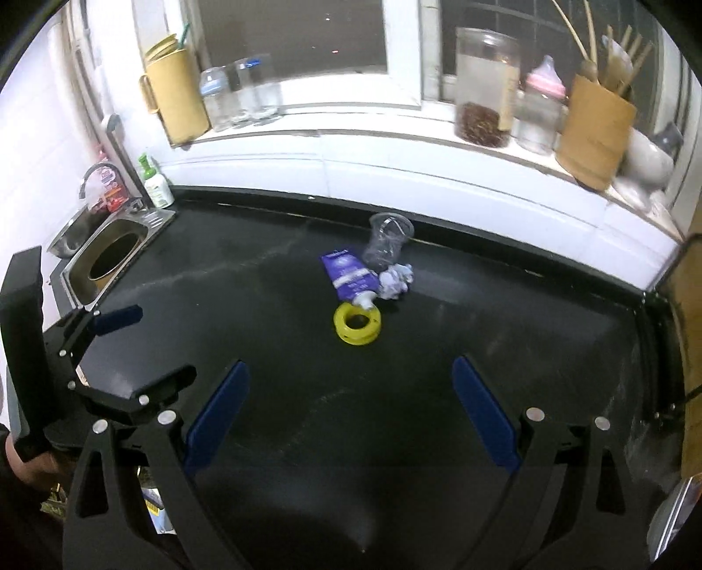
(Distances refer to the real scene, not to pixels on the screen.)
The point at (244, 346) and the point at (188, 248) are 0.29 meters apart.
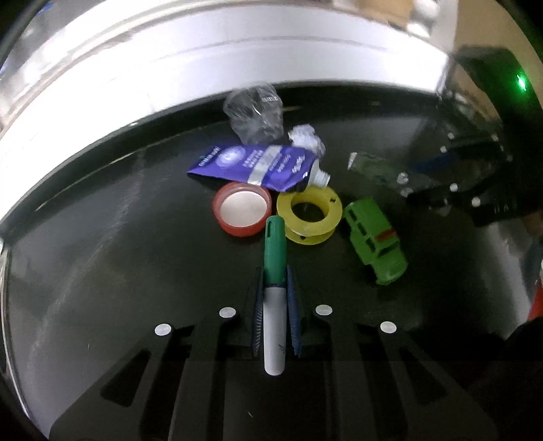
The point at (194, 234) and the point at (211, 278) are 0.04 meters apart.
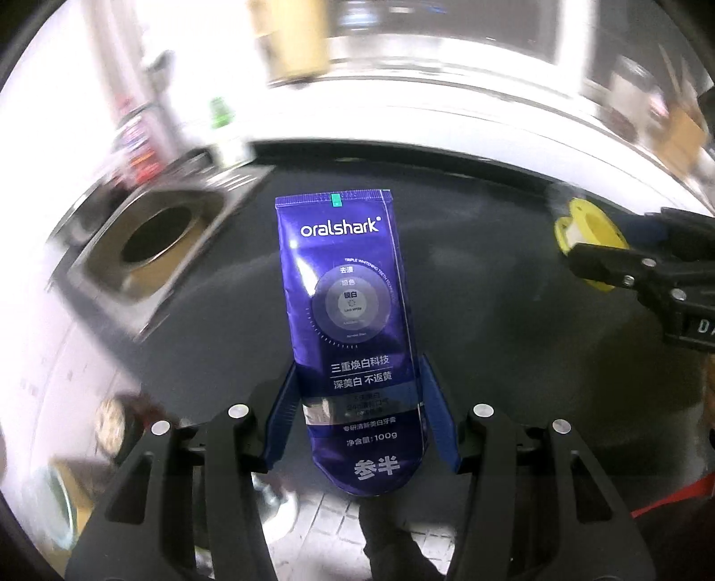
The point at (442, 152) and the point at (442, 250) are 0.21 meters apart.
